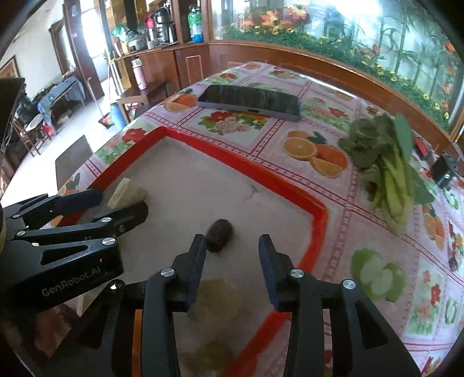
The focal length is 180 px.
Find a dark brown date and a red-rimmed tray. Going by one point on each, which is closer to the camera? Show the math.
Dark brown date: pixel (219, 233), depth ~ 13.1 cm
Red-rimmed tray: pixel (240, 162), depth ~ 15.5 cm
Comparison: 13.1 < 15.5
Closer: dark brown date
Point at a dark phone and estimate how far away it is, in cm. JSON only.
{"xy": [249, 101], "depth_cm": 24.9}
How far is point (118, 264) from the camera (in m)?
0.07
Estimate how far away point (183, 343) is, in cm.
9.4
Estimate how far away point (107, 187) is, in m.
0.16
